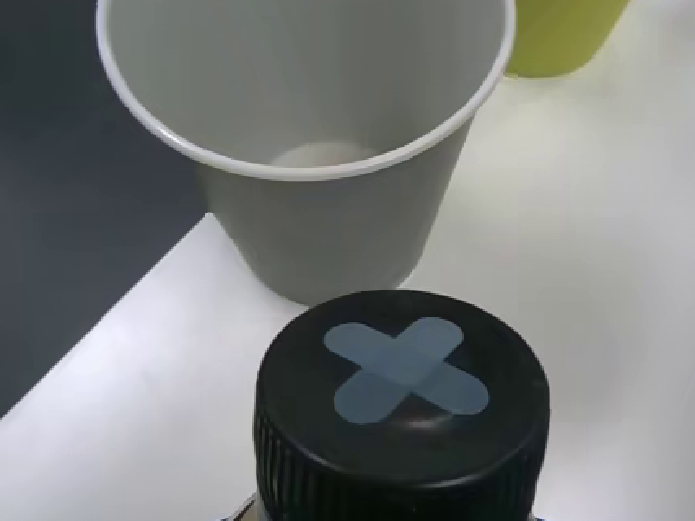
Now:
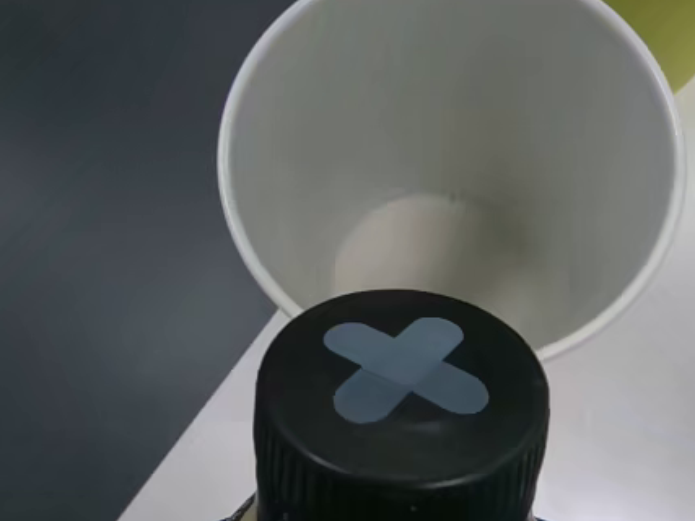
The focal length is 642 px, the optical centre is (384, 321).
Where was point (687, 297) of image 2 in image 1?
[577, 242]
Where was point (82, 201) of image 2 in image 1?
[48, 206]
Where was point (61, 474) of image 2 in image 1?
out of view
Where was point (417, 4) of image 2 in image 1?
out of view
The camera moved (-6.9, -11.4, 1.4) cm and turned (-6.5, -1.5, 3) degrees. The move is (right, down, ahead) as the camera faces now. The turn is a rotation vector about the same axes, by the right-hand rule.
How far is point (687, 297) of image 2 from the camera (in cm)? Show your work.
In image 1: (577, 242)
Lens distortion: small
Corrected for the turn = (577, 242) rotated by (6.5, 1.5, -3) degrees = (593, 155)
Parallax in y = 155 - 297 = -142 px
Pixels from centre = 155 - 321 = -166 px
Depth = (focal length * move down - pixels from centre * move ahead) / parallax = (642 * (-11.4) - (-166) * 1.4) / (-142) = (-7318.8 - (-232.4)) / (-142) = -7086.4 / (-142) = 49.9 cm
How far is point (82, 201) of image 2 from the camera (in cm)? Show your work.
In image 1: (48, 206)
Lens distortion: small
Corrected for the turn = (48, 206) rotated by (6.5, 1.5, -3) degrees = (53, 149)
Parallax in y = 149 - 201 = -52 px
Pixels from centre = 149 - 321 = -172 px
Depth = (focal length * move down - pixels from centre * move ahead) / parallax = (642 * (-11.4) - (-172) * 1.4) / (-52) = (-7318.8 - (-240.8)) / (-52) = -7078 / (-52) = 136.1 cm
